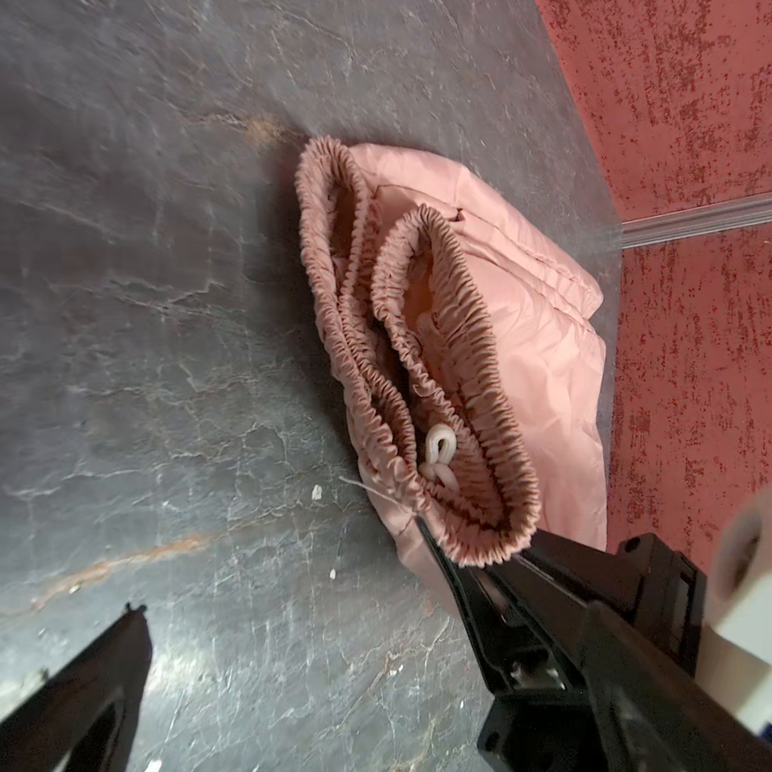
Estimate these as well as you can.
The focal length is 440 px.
**Question:** Relative to the gripper, how far over to the left or right is the white drawstring in centimetres?
**Answer:** right 3.3

**Question:** the depth at the white drawstring in centimetres? Digits only.
**Answer:** 17.9

